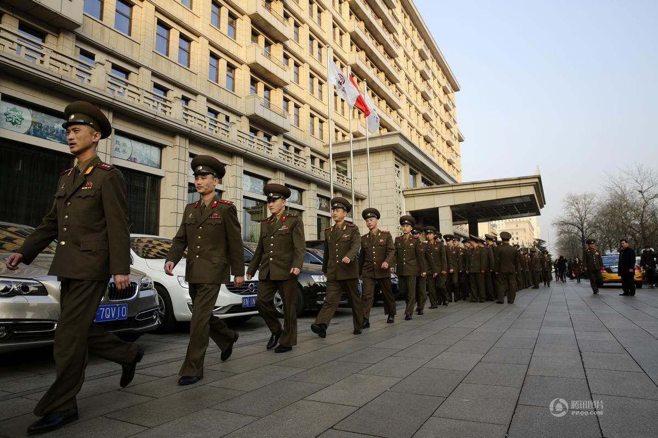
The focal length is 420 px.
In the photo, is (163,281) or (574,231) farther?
(574,231)

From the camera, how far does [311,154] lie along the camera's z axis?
97.5ft

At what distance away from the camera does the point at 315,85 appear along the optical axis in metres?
30.9

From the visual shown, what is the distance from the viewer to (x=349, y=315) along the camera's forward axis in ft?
31.4

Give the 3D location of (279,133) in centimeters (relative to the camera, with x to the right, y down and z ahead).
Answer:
(-302, -519, 2581)

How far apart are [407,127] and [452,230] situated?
19.1 metres

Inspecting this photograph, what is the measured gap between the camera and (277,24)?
25469 millimetres

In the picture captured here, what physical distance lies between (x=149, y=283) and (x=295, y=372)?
241 cm

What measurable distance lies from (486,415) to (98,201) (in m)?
3.07

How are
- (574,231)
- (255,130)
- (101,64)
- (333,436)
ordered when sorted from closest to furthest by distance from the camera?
(333,436) < (101,64) < (255,130) < (574,231)

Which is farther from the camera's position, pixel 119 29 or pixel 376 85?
pixel 376 85

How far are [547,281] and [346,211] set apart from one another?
22891 millimetres

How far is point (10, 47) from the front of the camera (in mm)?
11984

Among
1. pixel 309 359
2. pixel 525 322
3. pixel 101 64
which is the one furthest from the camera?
pixel 101 64

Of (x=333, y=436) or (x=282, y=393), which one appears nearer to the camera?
(x=333, y=436)

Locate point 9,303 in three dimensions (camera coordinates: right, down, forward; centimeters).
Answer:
(-289, 76, 382)

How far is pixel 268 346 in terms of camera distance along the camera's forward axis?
5.34 metres

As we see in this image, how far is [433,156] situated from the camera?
56281 millimetres

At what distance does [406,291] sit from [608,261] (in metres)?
18.6

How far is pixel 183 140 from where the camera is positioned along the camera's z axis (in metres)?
17.1

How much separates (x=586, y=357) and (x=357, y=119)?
32110mm

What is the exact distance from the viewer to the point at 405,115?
46094 mm

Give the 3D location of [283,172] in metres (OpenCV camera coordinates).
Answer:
(-2.50, -2.56, 23.42)
